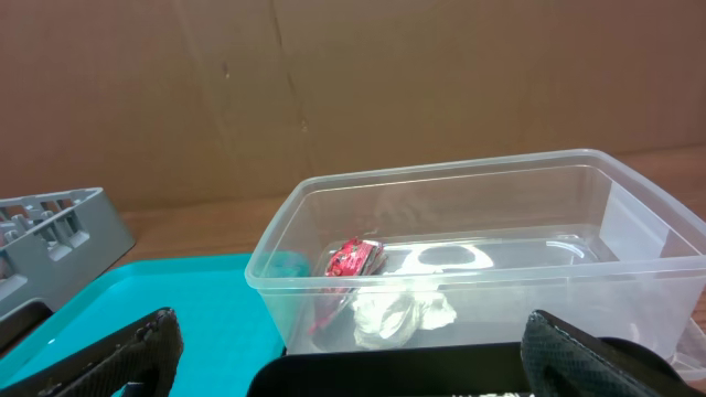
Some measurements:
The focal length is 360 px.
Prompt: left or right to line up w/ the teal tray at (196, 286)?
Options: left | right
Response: left

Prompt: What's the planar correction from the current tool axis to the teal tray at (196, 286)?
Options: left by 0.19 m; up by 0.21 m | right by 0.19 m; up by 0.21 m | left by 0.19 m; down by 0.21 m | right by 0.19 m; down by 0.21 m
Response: left by 0.19 m; down by 0.21 m

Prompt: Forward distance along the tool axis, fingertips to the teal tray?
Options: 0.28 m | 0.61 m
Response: 0.28 m

